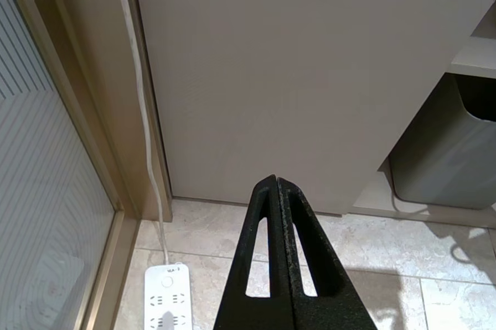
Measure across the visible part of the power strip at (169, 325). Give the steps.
Physical size: about 9.2 cm
Opposite edges: (144, 325), (192, 325)
Size in the image = 192 - 144 = 48 px
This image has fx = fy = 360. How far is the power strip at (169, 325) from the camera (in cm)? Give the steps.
Depth = focal length * physical size / size in the image = 360 * 9.2 / 48 = 69.0 cm
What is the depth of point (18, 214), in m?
0.376
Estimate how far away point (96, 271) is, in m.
0.639
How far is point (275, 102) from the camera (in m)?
0.547
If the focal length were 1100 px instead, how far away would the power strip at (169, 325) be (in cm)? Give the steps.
Depth = focal length * physical size / size in the image = 1100 * 9.2 / 48 = 210.8 cm
